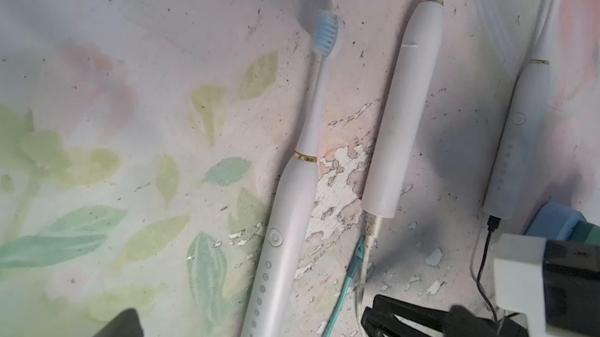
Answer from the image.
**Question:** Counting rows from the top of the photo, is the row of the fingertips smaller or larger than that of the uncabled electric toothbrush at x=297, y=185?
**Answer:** Larger.

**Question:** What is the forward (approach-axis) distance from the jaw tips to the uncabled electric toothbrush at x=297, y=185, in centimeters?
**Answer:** About 8.5 centimeters.

